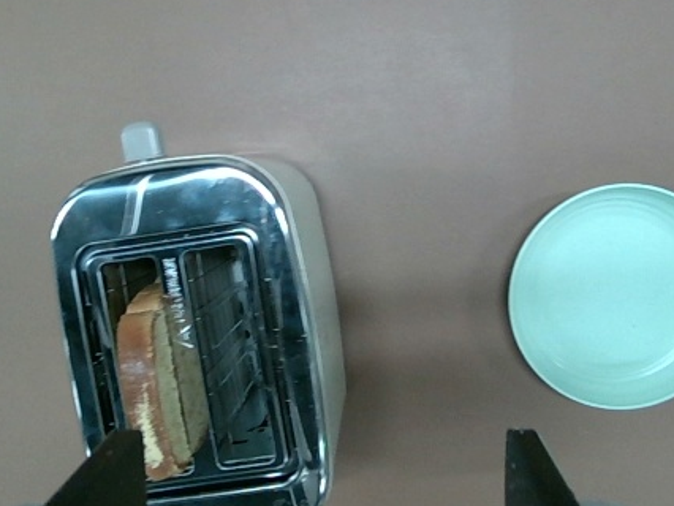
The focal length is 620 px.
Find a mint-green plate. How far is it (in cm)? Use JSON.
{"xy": [625, 283], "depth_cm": 54.2}
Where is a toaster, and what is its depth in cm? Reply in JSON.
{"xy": [219, 228], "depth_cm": 36.9}
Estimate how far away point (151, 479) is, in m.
0.379
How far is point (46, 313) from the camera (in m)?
0.563
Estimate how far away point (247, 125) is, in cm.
54.5
